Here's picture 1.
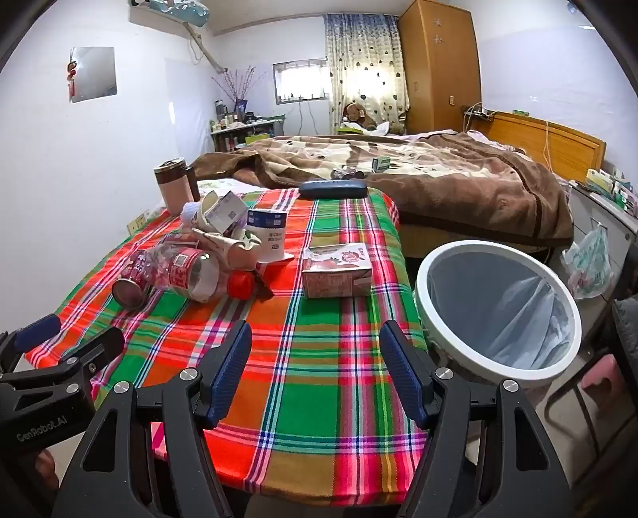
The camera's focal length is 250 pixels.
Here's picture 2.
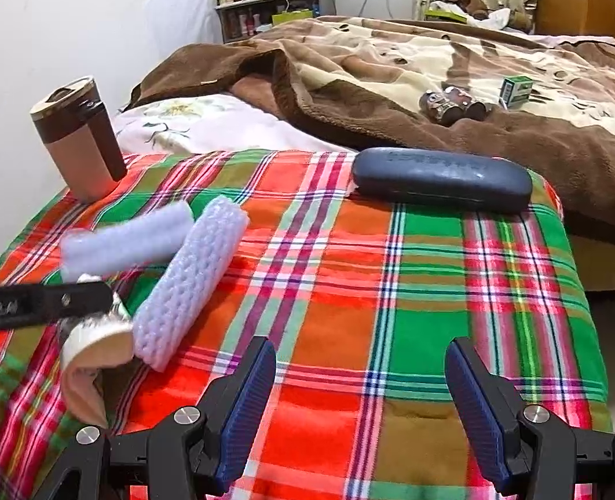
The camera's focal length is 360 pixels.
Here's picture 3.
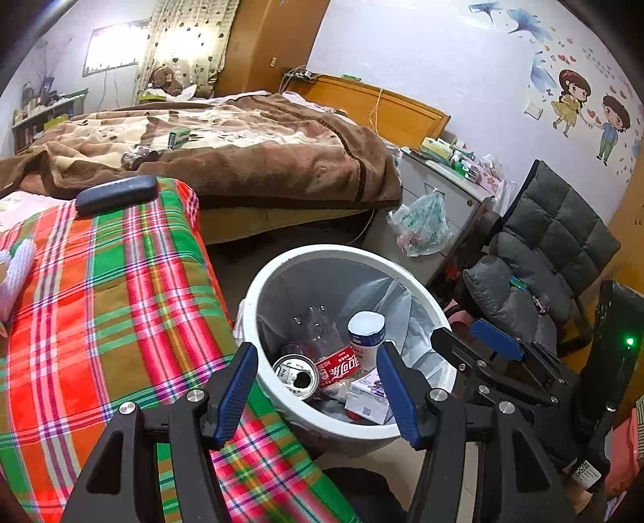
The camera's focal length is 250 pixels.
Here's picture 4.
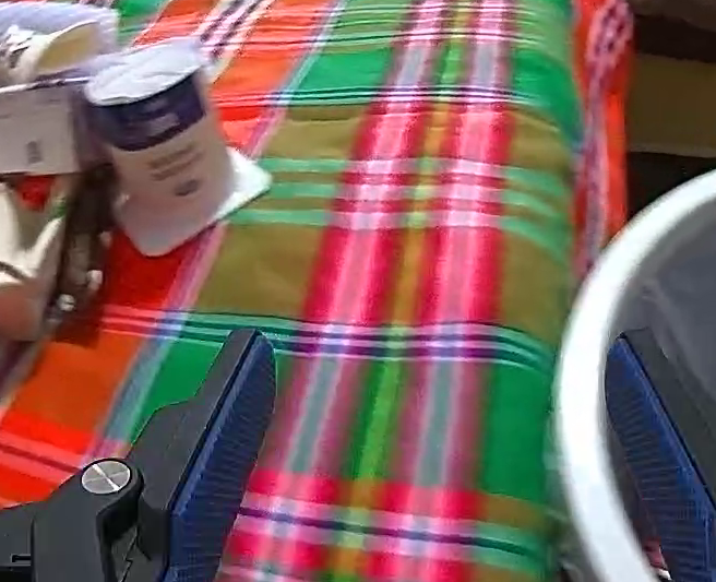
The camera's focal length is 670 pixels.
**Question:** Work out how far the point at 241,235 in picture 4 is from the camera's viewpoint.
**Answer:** 25.5 centimeters

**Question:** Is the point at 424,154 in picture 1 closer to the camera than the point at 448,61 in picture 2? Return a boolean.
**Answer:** False

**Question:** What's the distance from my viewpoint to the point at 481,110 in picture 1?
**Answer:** 135.6 centimeters

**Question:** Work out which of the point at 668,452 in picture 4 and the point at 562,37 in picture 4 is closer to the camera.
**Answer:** The point at 668,452 in picture 4

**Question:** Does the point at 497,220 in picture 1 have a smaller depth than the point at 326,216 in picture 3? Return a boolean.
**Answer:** True

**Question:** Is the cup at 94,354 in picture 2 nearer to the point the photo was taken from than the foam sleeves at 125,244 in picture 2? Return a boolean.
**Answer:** True

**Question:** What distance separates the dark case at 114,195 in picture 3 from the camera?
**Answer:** 25.5 centimeters

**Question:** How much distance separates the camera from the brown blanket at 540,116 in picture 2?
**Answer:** 52.2 centimeters

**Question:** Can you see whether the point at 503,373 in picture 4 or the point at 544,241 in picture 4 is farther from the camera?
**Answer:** The point at 544,241 in picture 4

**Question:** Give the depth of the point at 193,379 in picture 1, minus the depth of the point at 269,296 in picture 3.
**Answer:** -19.4 centimeters

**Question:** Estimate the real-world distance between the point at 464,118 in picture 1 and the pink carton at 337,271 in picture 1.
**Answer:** 212.3 centimeters

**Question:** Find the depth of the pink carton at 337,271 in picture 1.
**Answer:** 23.9 centimeters

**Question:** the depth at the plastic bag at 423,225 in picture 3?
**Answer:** 87.9 centimeters

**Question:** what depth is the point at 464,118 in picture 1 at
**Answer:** 147.0 centimeters

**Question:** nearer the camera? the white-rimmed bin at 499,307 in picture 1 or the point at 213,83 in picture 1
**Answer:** The white-rimmed bin at 499,307 in picture 1

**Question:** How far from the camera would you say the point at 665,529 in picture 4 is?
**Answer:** 8.5 centimeters

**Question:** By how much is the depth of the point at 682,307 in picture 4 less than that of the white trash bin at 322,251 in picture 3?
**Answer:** 6.8 centimeters

